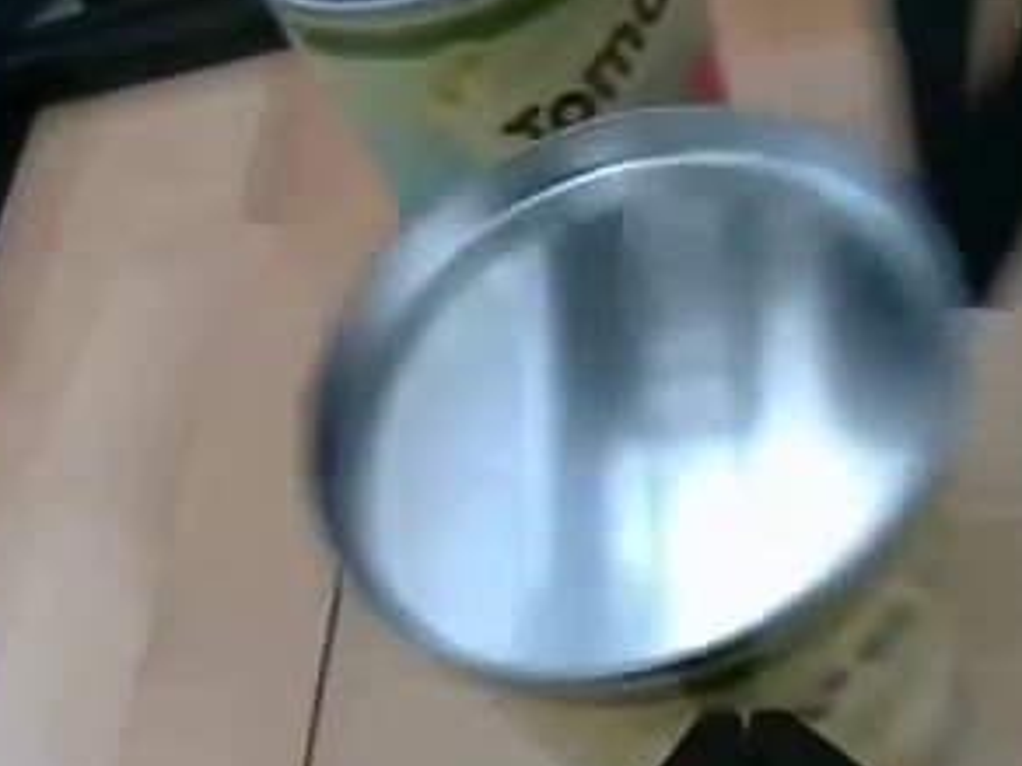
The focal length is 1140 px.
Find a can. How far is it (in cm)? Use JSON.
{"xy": [495, 26], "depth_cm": 15.6}
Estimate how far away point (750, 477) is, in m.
0.110
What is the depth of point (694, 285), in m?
0.121
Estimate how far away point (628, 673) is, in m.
0.104
